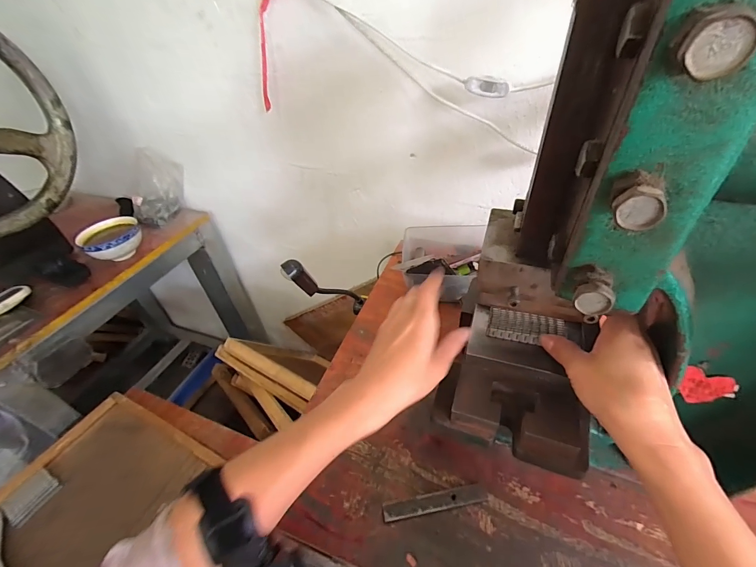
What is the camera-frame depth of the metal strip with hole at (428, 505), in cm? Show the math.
Opposite edges: (382, 513), (485, 491)
Real size parallel to the image plane ≈ 10.3 cm
Size in the image = √((485 − 382)² + (513 − 491)²) = 105 px
Focal length ≈ 340 px
Depth = focal length × real size / size in the image = 340 × 10.3 / 105 = 33.4 cm
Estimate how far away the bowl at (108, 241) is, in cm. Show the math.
Opposite edges: (75, 245), (141, 229)
Real size parallel to the image plane ≈ 14.1 cm
Size in the image = √((141 − 75)² + (245 − 229)²) = 68 px
Depth = focal length × real size / size in the image = 340 × 14.1 / 68 = 70.5 cm
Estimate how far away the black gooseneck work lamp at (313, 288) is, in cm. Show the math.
Opposite edges: (280, 265), (361, 309)
Real size parallel to the image plane ≈ 12.5 cm
Size in the image = √((361 − 280)² + (309 − 265)²) = 92 px
Depth = focal length × real size / size in the image = 340 × 12.5 / 92 = 46.2 cm
